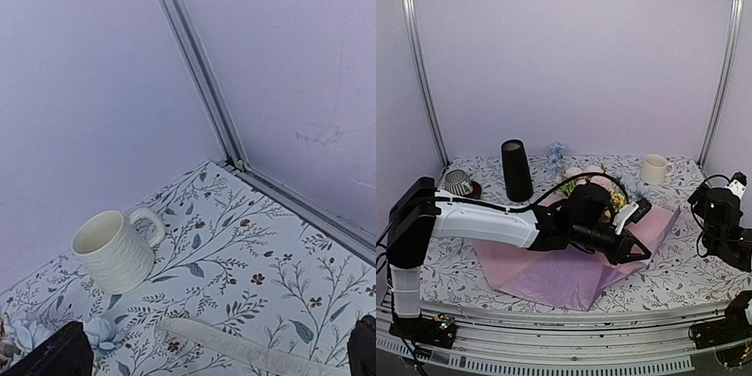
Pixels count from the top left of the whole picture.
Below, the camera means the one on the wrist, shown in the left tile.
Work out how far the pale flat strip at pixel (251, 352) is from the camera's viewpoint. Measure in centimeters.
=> 28.3 cm
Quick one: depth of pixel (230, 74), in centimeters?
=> 48.5 cm
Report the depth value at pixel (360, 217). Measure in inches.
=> 15.1 in
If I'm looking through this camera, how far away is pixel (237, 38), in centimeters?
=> 40.7 cm
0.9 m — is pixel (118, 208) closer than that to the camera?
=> yes
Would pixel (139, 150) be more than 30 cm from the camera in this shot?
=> yes
